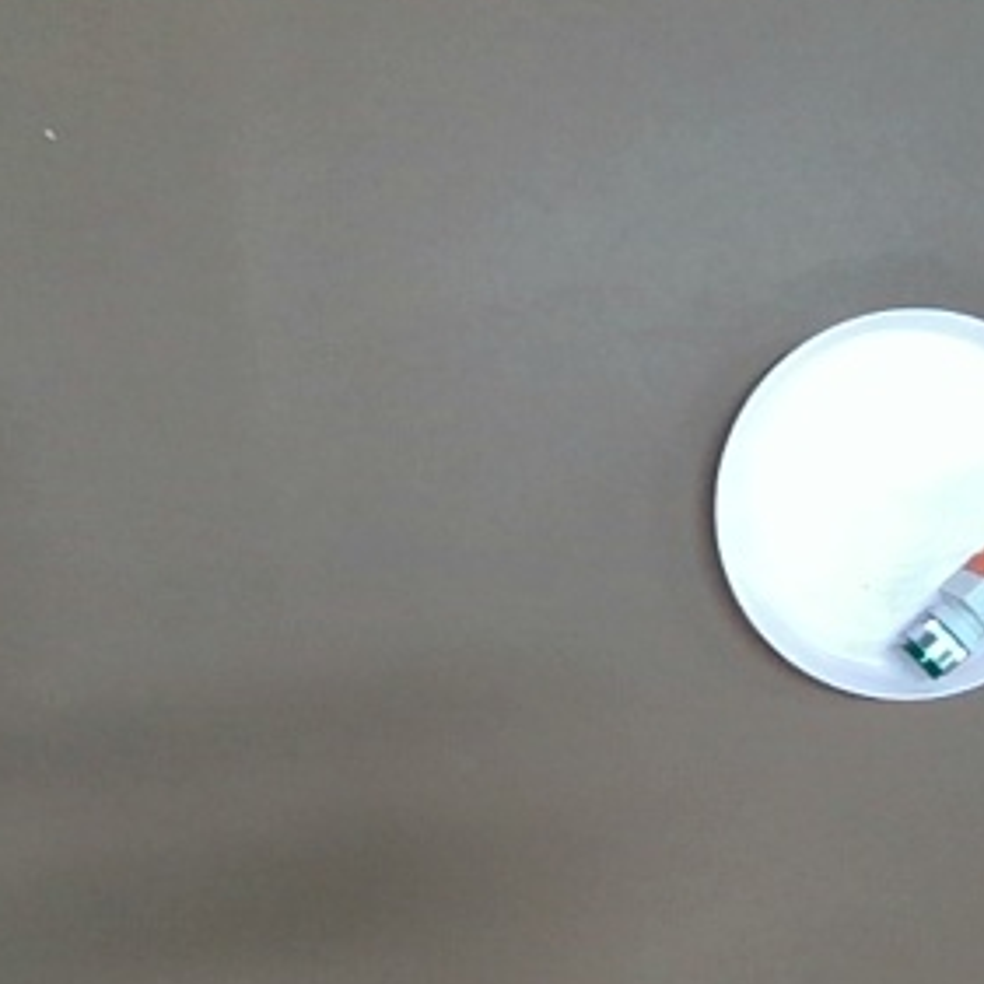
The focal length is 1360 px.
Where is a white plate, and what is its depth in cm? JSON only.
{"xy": [919, 439], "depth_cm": 64.6}
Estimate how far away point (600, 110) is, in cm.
63.7
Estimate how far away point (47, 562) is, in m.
0.66
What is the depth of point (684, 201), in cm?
64.1
